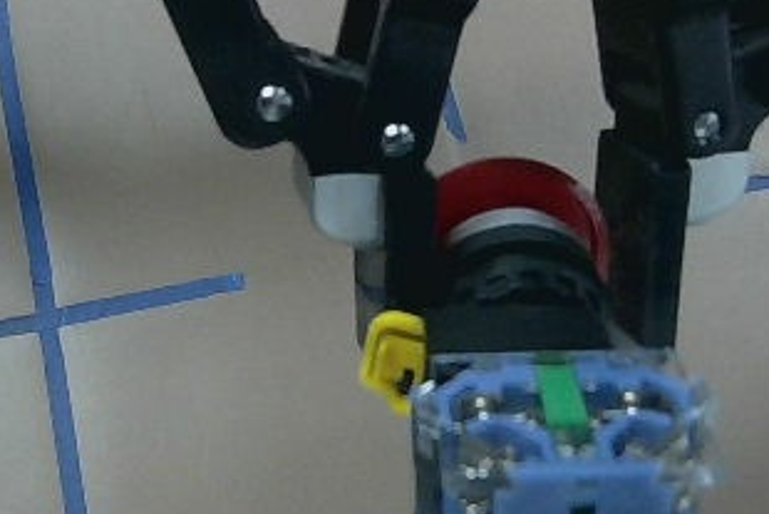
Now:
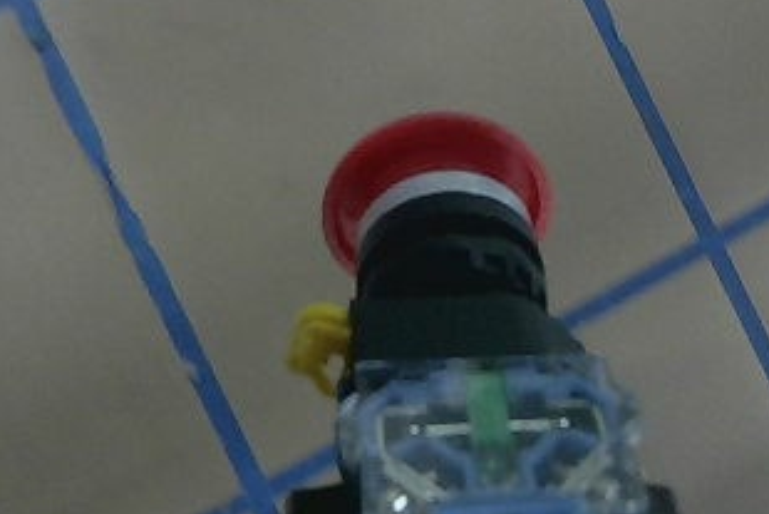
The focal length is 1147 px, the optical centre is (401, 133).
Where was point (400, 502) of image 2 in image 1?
moved
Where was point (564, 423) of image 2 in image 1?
moved
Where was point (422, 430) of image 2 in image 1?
moved
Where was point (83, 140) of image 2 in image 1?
out of view
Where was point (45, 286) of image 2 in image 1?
out of view
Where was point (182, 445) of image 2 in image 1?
out of view
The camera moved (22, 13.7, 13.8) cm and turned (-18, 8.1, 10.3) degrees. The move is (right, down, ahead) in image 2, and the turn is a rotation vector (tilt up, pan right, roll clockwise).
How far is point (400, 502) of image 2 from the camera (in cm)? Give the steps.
Match in image 1: it moved, so can't triangulate
Estimated depth ~ 13.6 cm
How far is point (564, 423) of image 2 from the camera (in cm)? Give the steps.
Match in image 1: it moved, so can't triangulate
Estimated depth ~ 14.2 cm
